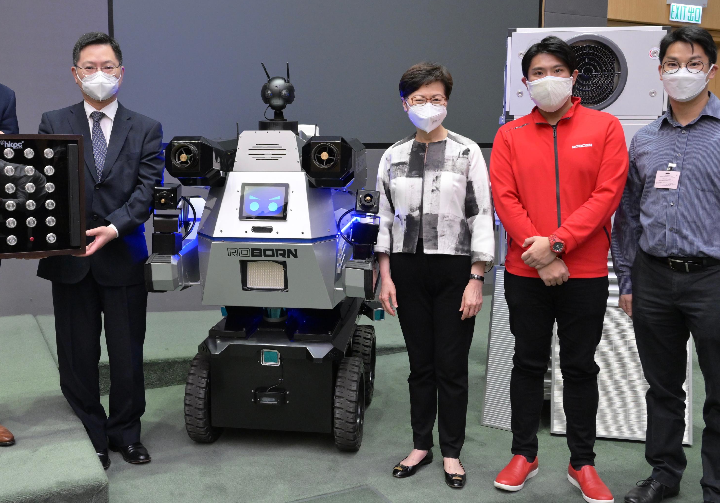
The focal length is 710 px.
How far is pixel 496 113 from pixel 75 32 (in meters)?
3.35

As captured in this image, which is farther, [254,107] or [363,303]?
[254,107]

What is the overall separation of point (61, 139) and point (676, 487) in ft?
8.39

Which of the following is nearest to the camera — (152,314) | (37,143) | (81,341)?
(37,143)

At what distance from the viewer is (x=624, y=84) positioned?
338 centimetres

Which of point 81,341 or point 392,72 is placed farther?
point 392,72

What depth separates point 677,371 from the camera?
258cm

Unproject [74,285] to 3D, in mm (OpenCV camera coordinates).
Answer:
(-1120, 135, 2724)

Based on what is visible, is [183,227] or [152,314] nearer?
[183,227]

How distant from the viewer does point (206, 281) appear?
2795 millimetres

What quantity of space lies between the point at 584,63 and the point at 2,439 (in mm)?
2962

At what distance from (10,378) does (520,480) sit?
7.69 ft

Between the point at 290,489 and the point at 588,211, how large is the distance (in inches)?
59.3

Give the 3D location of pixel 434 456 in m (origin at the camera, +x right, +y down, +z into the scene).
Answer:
(0.32, 0.88, 3.04)

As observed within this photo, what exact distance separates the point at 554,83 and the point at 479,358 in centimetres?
245

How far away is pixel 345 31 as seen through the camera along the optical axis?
5284 millimetres

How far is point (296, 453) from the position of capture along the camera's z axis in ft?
10.0

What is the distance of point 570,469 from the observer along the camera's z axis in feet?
9.10

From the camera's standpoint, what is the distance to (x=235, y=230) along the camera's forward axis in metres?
2.73

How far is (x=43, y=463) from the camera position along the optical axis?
2370mm

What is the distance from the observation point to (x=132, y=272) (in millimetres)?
2778

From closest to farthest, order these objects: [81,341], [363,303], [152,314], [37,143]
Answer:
[37,143]
[81,341]
[363,303]
[152,314]

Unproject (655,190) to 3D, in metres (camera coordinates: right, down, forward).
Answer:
(0.99, -0.20, 2.44)
